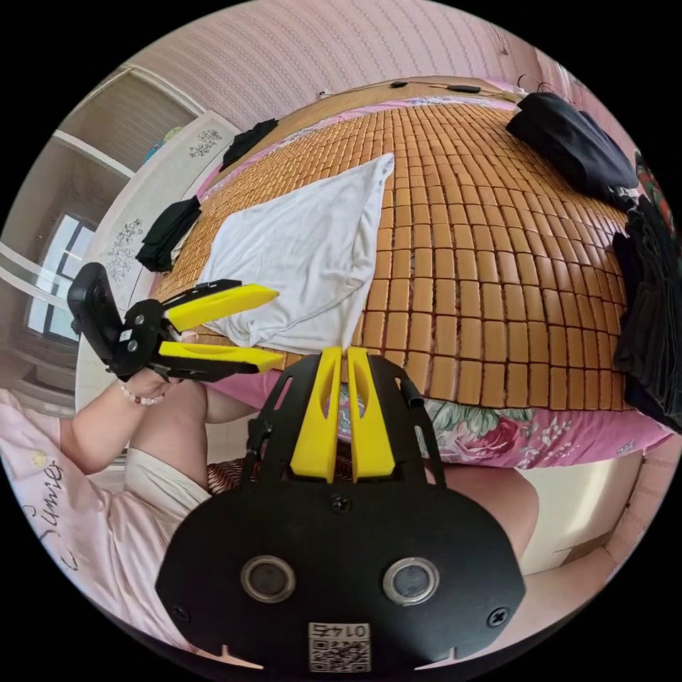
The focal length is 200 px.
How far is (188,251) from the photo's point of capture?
0.574 meters

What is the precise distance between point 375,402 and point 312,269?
8.59 inches

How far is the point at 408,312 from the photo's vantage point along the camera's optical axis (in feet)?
0.622

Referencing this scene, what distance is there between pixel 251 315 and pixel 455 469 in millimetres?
330

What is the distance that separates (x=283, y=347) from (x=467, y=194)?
31.2 centimetres

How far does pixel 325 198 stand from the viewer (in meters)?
0.284

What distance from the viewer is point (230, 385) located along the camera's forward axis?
0.297 m

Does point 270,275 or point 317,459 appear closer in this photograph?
point 317,459

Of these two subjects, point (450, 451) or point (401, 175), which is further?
point (401, 175)

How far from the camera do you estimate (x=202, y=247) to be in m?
0.495

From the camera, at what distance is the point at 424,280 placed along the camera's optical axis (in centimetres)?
18.7

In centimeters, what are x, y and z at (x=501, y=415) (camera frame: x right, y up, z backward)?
(13.8, -5.7, -13.7)

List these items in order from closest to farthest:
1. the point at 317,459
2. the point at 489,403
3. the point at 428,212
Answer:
the point at 317,459 < the point at 489,403 < the point at 428,212

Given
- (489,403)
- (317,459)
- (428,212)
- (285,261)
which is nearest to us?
(317,459)

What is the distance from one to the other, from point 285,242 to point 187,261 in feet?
1.785

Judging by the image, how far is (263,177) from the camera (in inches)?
18.05

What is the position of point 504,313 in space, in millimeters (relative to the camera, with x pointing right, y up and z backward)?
(151, 34, -150)

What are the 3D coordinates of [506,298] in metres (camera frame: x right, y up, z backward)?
(0.155, 0.050, -0.150)

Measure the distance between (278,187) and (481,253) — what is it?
0.481 meters

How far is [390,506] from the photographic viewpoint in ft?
0.141

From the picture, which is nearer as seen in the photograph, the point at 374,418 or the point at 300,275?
the point at 374,418

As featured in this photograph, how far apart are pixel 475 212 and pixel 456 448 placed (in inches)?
10.43

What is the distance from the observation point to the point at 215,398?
1.482ft
